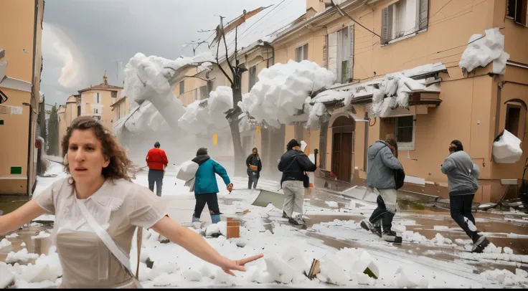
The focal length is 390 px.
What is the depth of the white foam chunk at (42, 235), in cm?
523.4
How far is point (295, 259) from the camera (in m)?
3.721
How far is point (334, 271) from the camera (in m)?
3.598
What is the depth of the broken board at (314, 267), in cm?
370.9
